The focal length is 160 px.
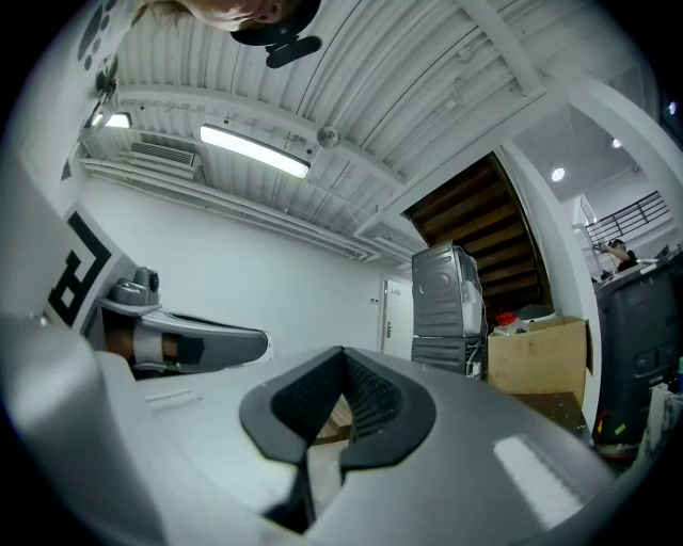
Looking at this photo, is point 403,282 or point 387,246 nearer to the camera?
point 387,246

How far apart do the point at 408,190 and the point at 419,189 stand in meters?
0.13

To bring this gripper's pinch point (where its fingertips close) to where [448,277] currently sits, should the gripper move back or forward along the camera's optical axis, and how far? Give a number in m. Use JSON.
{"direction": "forward", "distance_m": 1.078}

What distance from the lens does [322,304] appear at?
2.48 meters

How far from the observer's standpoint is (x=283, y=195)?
2.12 m

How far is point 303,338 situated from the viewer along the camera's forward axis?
85.97 inches

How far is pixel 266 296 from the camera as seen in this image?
209.4cm

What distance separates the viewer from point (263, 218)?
2.04 m

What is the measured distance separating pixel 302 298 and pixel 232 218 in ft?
5.44

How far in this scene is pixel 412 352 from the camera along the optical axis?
1.28m

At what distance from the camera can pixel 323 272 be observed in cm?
264.6

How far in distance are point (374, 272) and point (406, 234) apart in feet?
3.65

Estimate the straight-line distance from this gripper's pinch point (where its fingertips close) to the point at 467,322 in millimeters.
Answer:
1316

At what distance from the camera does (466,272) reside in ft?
3.93

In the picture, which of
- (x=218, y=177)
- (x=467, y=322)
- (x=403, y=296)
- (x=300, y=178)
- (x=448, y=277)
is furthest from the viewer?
(x=403, y=296)

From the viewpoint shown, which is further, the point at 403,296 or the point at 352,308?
the point at 403,296

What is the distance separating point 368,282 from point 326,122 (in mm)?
2572

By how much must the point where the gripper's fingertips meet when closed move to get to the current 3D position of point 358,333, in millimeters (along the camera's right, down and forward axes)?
(249, 1086, 2541)

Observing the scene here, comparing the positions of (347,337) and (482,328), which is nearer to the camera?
(482,328)

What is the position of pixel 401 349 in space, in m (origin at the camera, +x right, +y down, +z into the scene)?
(1.186, 1.683, 2.982)

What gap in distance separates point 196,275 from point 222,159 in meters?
1.55

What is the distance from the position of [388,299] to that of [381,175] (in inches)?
92.78

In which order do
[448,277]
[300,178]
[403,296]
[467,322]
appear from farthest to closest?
[403,296]
[300,178]
[448,277]
[467,322]

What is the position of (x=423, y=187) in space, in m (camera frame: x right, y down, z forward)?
(0.836, -0.851, 1.494)

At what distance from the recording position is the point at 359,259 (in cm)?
302.7

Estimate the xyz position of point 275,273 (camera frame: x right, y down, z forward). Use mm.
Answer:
(-1001, 89, 2248)

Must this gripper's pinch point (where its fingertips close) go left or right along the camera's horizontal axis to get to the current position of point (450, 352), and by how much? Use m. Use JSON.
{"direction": "right", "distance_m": 0.801}
